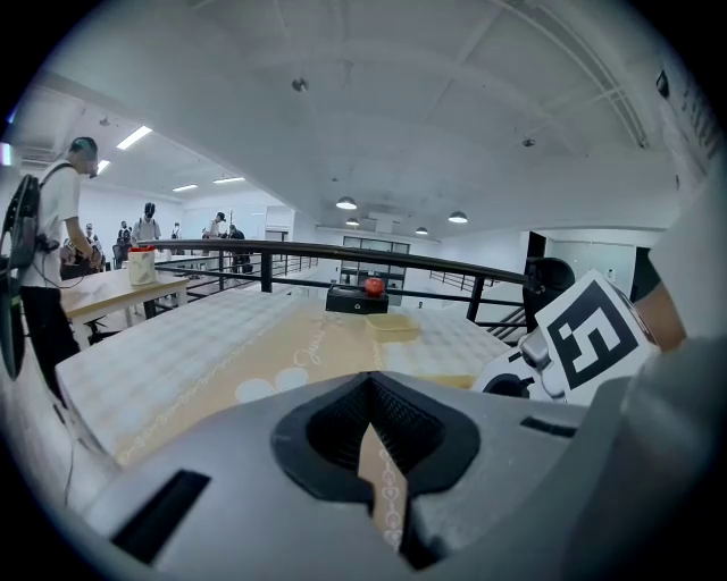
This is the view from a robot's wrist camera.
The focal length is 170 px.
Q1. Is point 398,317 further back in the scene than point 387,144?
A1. Nope.

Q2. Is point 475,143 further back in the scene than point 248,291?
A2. Yep.

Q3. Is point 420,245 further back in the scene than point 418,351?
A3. Yep.

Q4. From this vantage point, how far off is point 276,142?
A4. 2.33 meters.

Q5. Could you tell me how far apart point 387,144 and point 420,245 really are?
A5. 4.78 meters.

